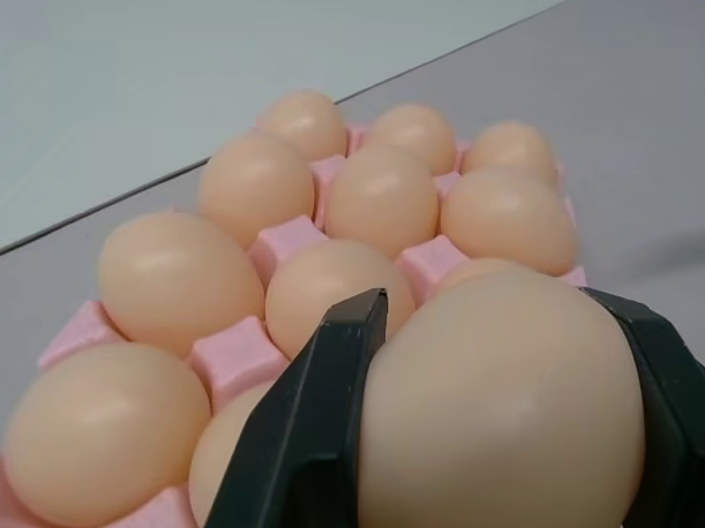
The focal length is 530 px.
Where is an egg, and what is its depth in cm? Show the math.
Pixel: (178, 280)
Endpoints: (107, 313), (240, 247)
Span in the image = sqrt((240 - 107)^2 + (313 - 247)^2) = 148 px
Physical span: about 3.6 cm
Depth = focal length * physical span / span in the image = 530 * 3.6 / 148 = 12.9 cm
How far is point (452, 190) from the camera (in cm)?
17.2
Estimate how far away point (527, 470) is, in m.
0.06
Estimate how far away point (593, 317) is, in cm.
7.2
